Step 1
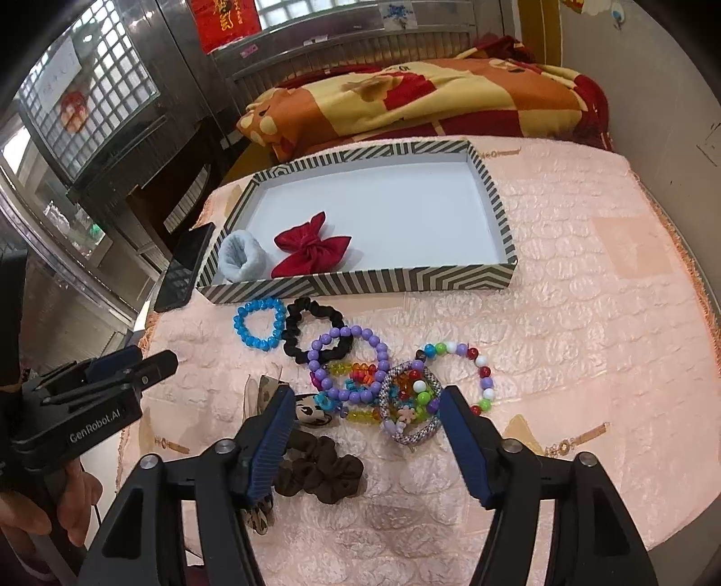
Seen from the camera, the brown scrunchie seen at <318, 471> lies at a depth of 17.1 cm.
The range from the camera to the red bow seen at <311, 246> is 27.8 cm.
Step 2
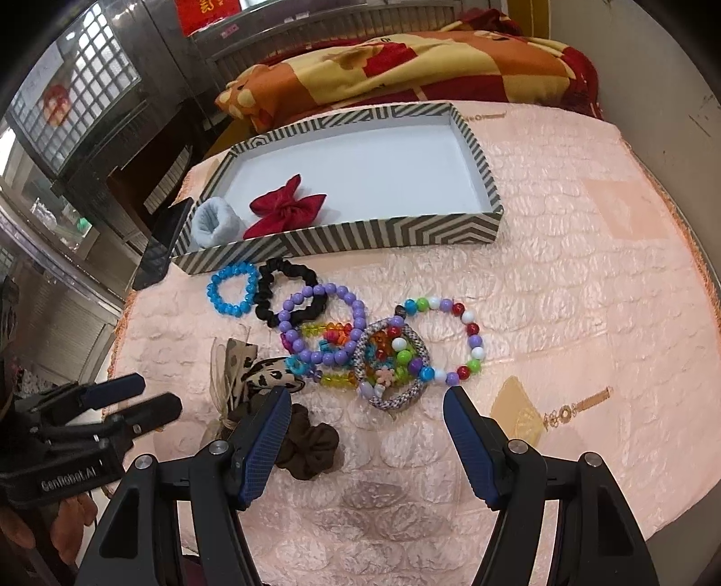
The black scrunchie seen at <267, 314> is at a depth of 21.9 cm.
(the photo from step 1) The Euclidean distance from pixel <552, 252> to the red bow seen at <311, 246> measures 25.5 cm.
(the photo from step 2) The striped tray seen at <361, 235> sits 21.3 cm from the camera.
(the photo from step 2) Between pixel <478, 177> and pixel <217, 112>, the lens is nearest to pixel <478, 177>.
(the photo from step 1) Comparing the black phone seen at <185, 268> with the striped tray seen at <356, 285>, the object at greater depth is the black phone.
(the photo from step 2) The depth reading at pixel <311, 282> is 22.2 cm.
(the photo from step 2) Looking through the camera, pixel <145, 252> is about 31.8 cm away.
